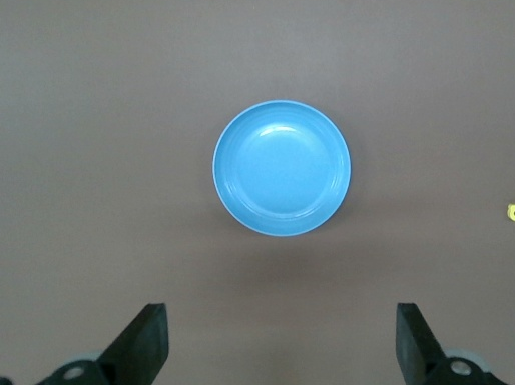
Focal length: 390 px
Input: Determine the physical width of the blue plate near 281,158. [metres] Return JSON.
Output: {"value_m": 0.196}
